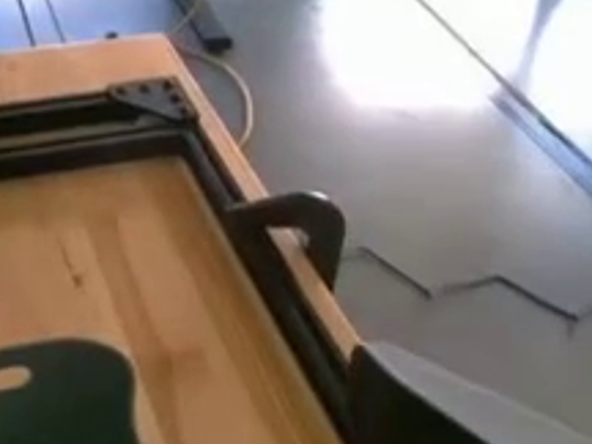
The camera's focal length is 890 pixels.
Which has the lower depth value, point <409, 278> or point <121, 94>?
Answer:
point <121, 94>
Which has the lower depth value, point <228, 141> or point <53, 333>?
Answer:
point <53, 333>
Which has the lower depth value, point <149, 6> or point <442, 354>?
Answer:
point <442, 354>
What depth would a depth sensor at the camera report for point <248, 64>? Round it.
Answer:
2.4 meters
Could you work out the distance between point <228, 141> and point <149, 6>? Round it.
Answer:
2.0 meters
How far from point <121, 94> is point <248, 64>? Round it.
Answer:
1.8 meters
